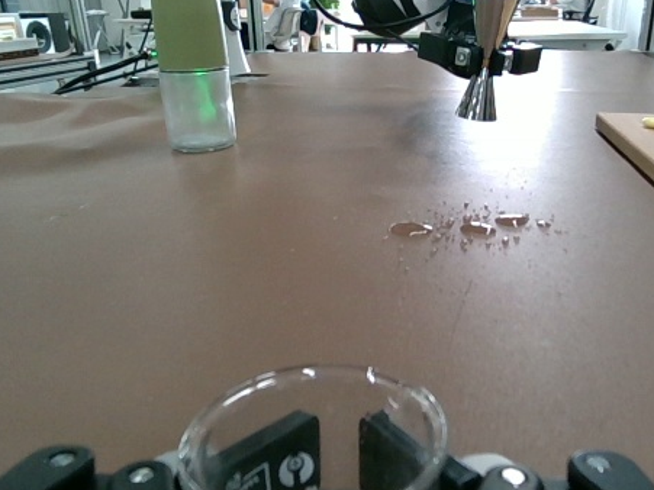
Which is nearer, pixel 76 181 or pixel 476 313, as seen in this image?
pixel 476 313

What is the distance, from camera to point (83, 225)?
41.4 centimetres

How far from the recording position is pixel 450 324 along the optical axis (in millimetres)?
268

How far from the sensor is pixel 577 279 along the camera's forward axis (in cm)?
30.0

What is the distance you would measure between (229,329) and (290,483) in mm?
145

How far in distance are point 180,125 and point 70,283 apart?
30.2 centimetres

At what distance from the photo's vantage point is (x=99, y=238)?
0.390 meters

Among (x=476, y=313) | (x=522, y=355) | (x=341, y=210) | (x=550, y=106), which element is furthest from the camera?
(x=550, y=106)

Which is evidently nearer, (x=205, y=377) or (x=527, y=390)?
(x=527, y=390)

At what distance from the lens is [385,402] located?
0.462ft

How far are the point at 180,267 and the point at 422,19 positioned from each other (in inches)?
15.19

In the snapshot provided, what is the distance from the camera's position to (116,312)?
0.974 ft

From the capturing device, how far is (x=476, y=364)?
0.238 meters

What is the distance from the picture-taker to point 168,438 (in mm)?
210

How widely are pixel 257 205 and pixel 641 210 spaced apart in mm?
288

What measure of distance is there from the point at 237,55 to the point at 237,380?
99.8cm

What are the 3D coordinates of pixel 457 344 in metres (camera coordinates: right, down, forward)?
(0.059, 0.045, 0.252)

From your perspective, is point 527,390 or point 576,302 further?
point 576,302

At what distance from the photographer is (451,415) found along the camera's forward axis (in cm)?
21.0

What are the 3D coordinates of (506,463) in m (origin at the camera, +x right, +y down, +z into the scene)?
(0.035, 0.043, 0.109)

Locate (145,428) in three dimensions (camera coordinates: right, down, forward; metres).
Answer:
(-0.066, 0.067, 0.216)

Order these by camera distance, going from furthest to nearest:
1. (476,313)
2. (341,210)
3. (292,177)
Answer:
1. (292,177)
2. (341,210)
3. (476,313)

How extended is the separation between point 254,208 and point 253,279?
0.123 m
